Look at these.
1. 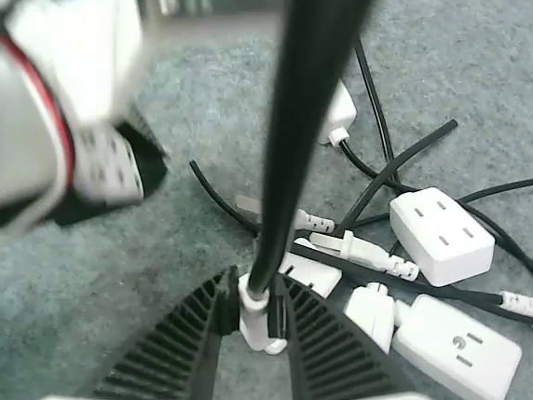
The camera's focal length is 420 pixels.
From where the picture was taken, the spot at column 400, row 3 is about 329 mm away.
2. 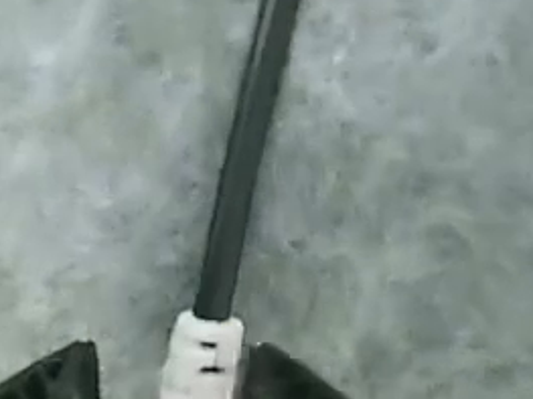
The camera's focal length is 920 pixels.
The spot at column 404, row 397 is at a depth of 157 mm.
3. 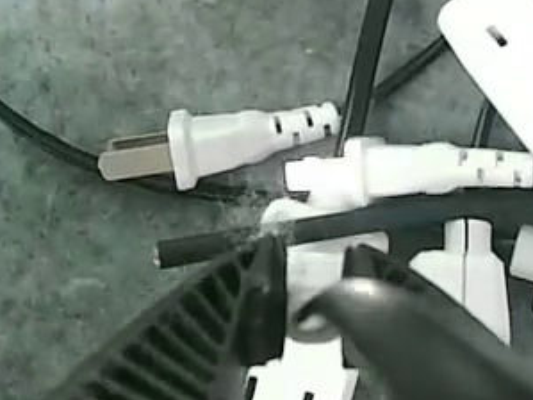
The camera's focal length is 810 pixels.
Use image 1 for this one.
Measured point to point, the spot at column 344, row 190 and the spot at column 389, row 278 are 59 mm apart.
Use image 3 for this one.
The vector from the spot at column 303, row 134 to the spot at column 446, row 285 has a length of 51 mm.
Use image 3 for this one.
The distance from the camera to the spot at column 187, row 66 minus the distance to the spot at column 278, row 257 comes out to 89 mm.
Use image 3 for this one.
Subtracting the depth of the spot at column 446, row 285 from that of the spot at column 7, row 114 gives 49 mm.
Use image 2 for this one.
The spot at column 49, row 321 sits 142 mm from the camera.
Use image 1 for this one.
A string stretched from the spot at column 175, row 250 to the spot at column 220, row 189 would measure 43 mm.
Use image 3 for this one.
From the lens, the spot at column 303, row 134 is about 191 mm away.
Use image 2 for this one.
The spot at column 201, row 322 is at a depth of 142 mm.
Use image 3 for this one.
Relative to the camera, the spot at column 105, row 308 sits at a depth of 210 mm.
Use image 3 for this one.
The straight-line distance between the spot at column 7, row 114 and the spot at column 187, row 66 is 46 mm.
